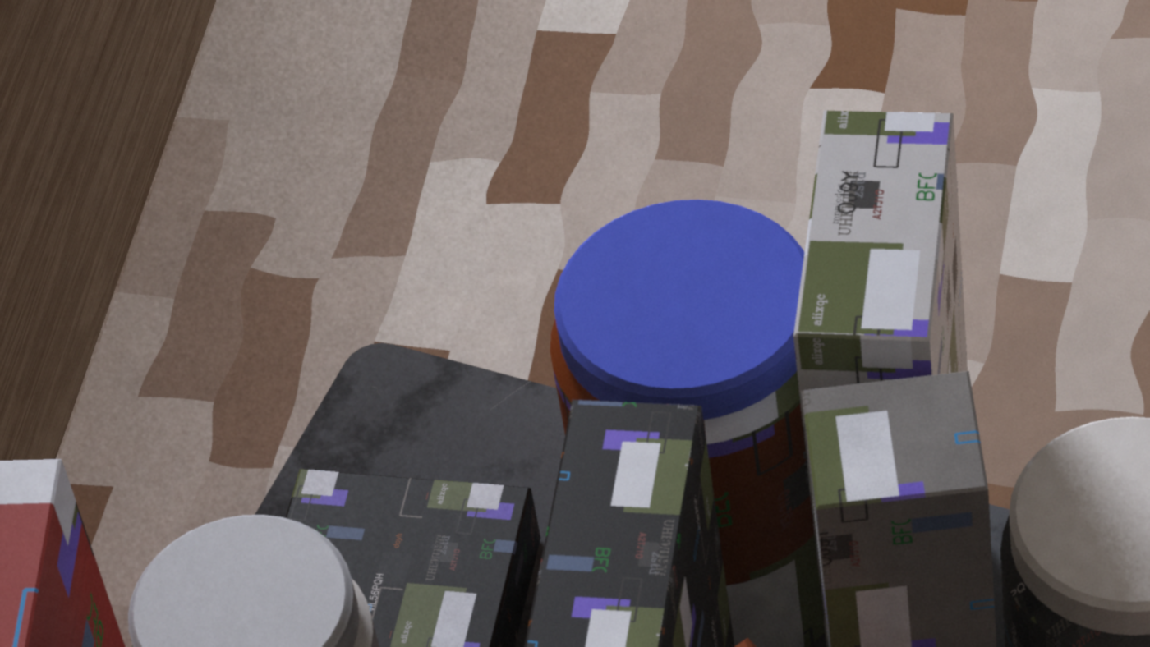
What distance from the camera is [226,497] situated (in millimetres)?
1289

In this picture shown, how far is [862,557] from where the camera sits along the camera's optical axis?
102.9 cm

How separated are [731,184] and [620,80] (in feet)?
0.22

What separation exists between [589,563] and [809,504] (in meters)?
0.15

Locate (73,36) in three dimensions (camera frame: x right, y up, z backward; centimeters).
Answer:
(-27.8, 15.9, -215.6)

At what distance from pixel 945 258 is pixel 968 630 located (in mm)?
107

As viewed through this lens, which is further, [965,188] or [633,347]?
[965,188]

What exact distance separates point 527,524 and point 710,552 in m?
0.16

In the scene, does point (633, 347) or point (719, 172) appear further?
point (719, 172)

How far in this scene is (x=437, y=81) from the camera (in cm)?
140.4

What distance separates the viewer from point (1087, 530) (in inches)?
43.25

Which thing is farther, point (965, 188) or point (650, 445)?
point (965, 188)

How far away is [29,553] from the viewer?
108.5 centimetres

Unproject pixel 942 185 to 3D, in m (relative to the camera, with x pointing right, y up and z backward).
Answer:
(0.102, 0.039, -1.082)

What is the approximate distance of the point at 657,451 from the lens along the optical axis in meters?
1.05

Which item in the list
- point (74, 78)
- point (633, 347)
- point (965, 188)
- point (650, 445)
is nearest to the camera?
point (650, 445)

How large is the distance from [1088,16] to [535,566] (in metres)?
0.30

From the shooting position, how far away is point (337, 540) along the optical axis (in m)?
1.24

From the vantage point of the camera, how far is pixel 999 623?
122.1 cm

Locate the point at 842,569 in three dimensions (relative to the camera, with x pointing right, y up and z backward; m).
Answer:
(0.071, -0.065, -1.032)

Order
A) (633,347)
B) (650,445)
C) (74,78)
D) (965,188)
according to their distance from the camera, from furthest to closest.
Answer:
(74,78), (965,188), (633,347), (650,445)

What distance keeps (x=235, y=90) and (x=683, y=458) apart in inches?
16.15

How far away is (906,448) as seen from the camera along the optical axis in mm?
1021
